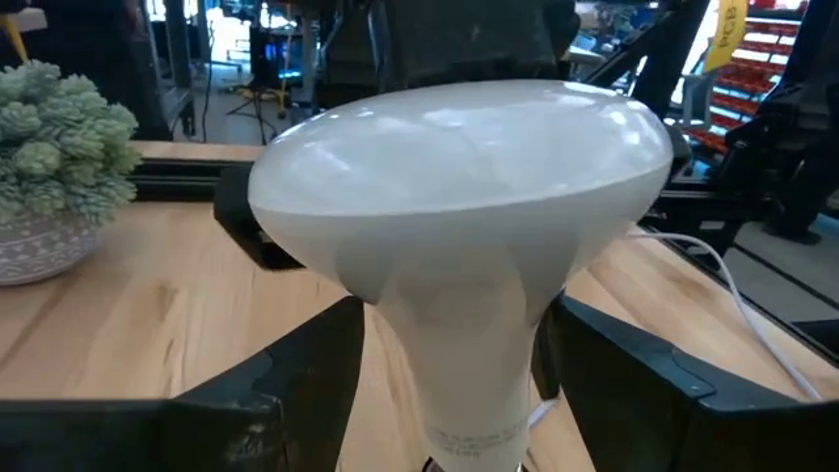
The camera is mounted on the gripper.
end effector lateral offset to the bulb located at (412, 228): left: 1.2 centimetres
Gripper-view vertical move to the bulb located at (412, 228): up
